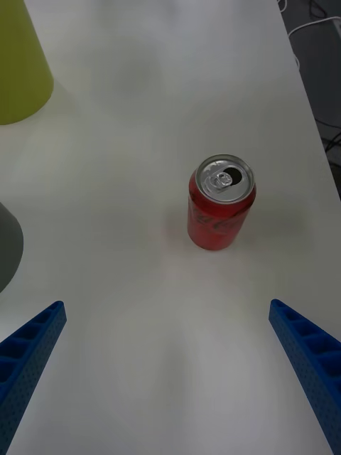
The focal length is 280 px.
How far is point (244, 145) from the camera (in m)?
0.423
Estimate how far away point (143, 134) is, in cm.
44.1
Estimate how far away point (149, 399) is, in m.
0.297
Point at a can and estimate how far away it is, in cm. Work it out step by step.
Position in the image: (219, 197)
Edges: (189, 200), (252, 203)
Span in pixels = √((252 - 189)² + (203 - 200)²) = 63 px
Real span ≈ 6.0 cm
Distance from the camera = focal length × real span / span in pixels = 280 × 6.0 / 63 = 26.7 cm
